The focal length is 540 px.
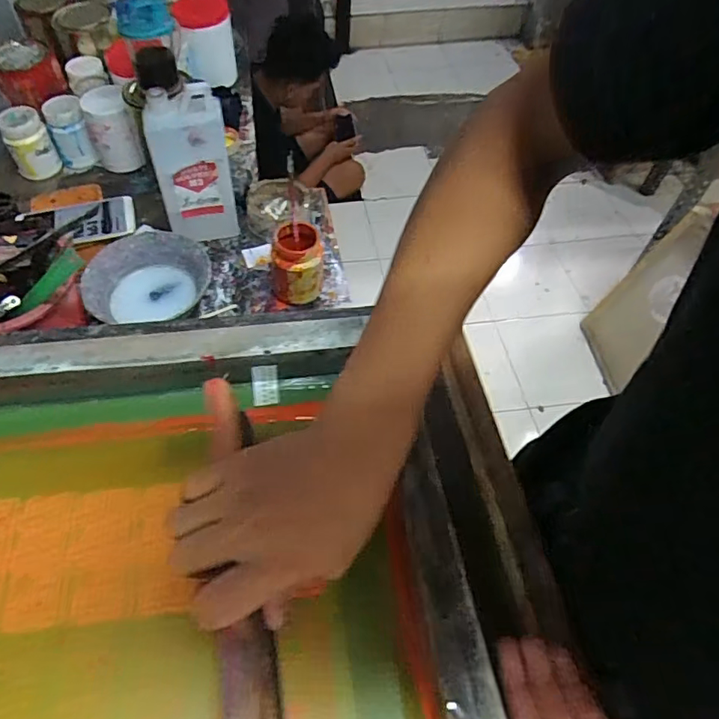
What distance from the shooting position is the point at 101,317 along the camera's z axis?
1.985 feet

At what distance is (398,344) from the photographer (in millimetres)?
318

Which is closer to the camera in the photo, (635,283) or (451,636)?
(451,636)

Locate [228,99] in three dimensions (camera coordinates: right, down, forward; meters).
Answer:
(-0.238, -0.470, 0.914)

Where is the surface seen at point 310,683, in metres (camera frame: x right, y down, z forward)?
(-0.033, 0.203, 0.358)

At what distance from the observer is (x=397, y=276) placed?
333 millimetres

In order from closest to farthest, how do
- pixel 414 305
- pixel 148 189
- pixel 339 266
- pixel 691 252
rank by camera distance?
pixel 414 305, pixel 339 266, pixel 148 189, pixel 691 252

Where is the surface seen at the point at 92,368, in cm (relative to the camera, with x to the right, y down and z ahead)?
(-21.5, 0.6, 41.1)

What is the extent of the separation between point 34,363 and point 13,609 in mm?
175

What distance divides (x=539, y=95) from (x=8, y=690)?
1.648 ft

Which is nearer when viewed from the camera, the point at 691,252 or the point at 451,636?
the point at 451,636

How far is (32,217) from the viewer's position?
0.677 m

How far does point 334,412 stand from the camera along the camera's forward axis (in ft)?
1.051

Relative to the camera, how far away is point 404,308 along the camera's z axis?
32.2 cm

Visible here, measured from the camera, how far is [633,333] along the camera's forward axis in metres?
1.545

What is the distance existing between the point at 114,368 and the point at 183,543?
183mm

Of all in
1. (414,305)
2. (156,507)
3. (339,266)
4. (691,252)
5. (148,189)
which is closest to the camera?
(414,305)

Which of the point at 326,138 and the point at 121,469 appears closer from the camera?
the point at 121,469

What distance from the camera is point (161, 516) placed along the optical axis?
39.6cm

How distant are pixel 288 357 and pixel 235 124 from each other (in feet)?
2.169

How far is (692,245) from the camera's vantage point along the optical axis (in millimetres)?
1460

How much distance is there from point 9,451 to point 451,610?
347mm

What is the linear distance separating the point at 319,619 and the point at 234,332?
0.220 metres
